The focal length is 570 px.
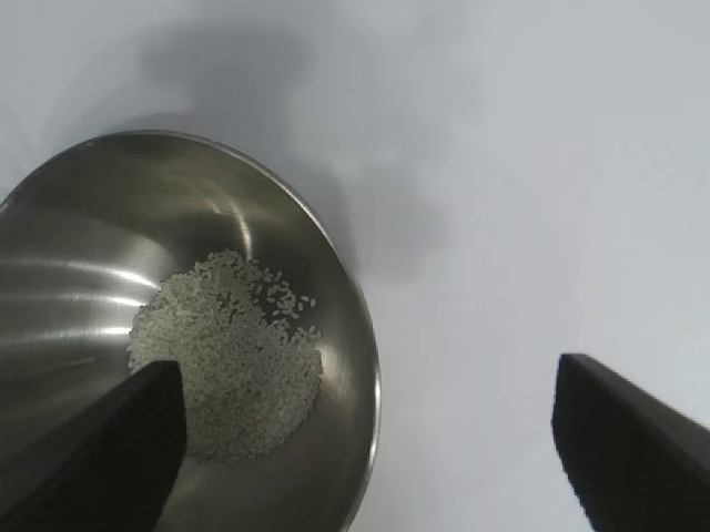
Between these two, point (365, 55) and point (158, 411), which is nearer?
point (158, 411)

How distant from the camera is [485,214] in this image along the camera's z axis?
30.4 cm

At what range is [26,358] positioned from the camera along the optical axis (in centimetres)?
27.2

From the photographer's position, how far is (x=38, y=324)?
276 millimetres

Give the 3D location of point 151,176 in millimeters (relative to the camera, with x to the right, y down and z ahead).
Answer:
(-98, -36, 270)

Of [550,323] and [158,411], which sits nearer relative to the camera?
[158,411]

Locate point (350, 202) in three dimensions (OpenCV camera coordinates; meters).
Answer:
(-0.005, -0.029, 0.316)

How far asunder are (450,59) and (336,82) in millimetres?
65

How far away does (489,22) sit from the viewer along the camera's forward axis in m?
0.31

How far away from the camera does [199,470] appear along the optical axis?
0.30 metres

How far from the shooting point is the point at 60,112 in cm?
34.9

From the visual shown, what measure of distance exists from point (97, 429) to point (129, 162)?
7.56 inches

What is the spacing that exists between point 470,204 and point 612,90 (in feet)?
0.31

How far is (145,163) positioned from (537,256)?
0.20m

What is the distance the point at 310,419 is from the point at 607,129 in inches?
8.44

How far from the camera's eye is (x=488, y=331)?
0.979 feet

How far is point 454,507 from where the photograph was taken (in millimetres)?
293

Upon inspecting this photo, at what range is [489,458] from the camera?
293 mm

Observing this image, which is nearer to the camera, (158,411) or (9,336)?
(158,411)

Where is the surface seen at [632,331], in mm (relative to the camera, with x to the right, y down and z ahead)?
(137, 39, 287)

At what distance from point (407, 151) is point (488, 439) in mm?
158
